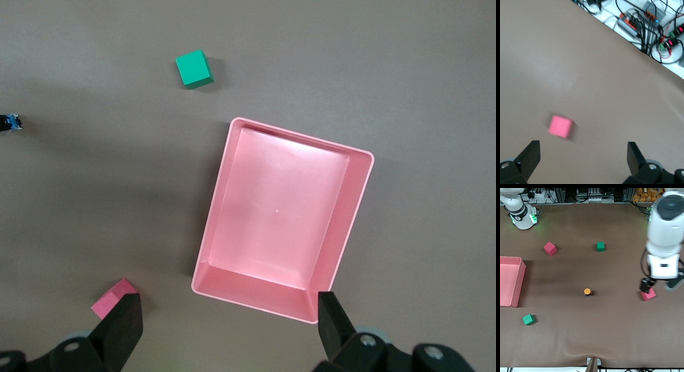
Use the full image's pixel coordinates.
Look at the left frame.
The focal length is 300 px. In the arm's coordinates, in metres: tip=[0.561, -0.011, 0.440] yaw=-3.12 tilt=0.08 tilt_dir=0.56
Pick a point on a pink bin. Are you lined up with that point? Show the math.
Pink bin: pixel (352, 209)
Going straight down, the gripper lands at: (258, 181)
Offset right in the image ~ 0.165 m
Offset up in the image ~ -0.036 m
Image right, in the arm's axes = (cos(yaw), sin(yaw)) = (cos(-3.12), sin(-3.12)) = (-1.000, -0.022)
Image up, in the arm's axes = (-sin(yaw), cos(yaw)) = (0.022, -1.000)
Move = offset right * image right + offset up * image up = 0.165 * (-1.000, -0.022) + (-0.036) * (0.022, -1.000) = (-0.166, 0.032) m
Target = tip + move = (0.561, -0.011) + (-0.166, 0.032) = (0.395, 0.021) m
Length of the move = sqrt((-0.166)**2 + 0.032**2) = 0.169 m
Lined up (within 0.02 m)? 0.169 >= 0.02, so no
